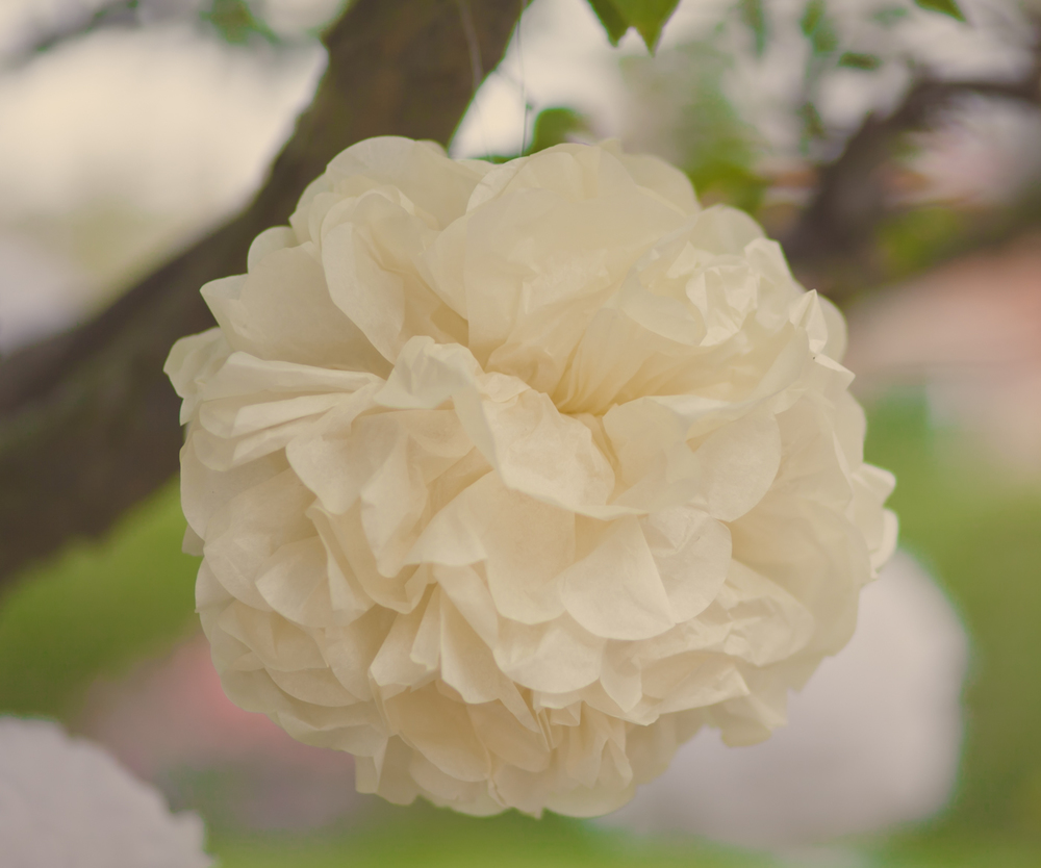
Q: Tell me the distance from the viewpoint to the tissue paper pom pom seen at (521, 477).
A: ~12.9 inches.
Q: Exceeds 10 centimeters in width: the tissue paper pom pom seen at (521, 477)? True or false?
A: True.
